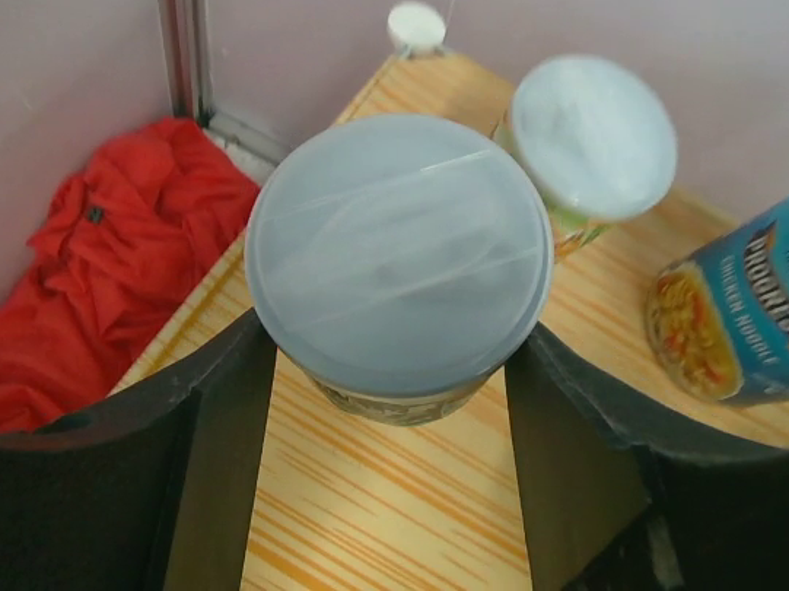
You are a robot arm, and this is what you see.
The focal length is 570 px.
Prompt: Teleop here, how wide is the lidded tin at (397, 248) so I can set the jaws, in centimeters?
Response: 6.8 centimeters.

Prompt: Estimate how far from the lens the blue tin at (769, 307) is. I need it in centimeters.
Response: 22.2 centimeters.

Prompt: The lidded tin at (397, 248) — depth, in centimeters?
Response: 12.6 centimeters.

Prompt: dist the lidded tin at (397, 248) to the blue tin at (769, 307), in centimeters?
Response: 17.7 centimeters.

